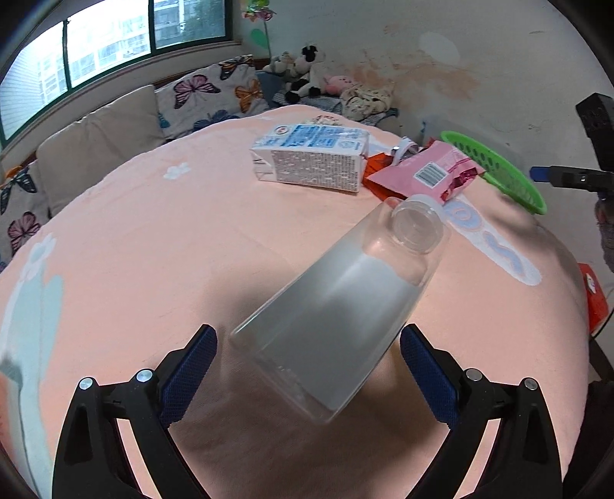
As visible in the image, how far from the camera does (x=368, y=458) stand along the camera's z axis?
0.084 m

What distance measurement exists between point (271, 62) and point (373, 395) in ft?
5.046

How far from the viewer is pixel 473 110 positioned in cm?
67.7

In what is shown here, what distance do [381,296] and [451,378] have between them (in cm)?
8.0

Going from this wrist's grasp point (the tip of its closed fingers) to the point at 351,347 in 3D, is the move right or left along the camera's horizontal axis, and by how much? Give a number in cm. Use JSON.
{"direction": "right", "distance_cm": 2.5}

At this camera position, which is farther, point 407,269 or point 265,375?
point 407,269

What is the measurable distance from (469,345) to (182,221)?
25.2 cm

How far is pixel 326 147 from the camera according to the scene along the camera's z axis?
190mm

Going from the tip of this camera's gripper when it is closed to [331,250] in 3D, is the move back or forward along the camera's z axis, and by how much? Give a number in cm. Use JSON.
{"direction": "forward", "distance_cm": 3.9}

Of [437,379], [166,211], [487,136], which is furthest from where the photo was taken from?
[487,136]

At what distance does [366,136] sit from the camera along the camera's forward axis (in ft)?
0.667

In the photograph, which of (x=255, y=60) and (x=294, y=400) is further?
(x=255, y=60)

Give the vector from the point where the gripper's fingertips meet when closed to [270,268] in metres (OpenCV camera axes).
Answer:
(-0.024, -0.030, 0.031)

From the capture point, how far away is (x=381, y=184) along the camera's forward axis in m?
0.203

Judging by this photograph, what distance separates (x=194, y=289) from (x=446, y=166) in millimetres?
242

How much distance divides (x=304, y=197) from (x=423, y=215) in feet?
0.365

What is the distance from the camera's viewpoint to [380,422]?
97 mm

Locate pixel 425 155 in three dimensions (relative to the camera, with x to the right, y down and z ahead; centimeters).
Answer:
(11.9, -10.6, 19.8)

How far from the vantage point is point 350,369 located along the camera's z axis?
0.370 feet

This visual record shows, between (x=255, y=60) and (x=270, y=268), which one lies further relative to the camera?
(x=255, y=60)

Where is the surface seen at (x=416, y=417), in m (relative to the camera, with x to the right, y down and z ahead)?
(0.059, 0.084, 0.096)

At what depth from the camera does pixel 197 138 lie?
33.2 cm

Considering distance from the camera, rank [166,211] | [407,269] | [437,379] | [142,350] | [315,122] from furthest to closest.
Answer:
[315,122] > [166,211] > [407,269] > [142,350] > [437,379]

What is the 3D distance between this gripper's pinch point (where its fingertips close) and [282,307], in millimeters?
16

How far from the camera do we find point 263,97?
102.4cm

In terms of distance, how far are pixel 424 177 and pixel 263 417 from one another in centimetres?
21.9

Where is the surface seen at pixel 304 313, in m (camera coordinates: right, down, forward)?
(-0.001, 0.030, 0.132)
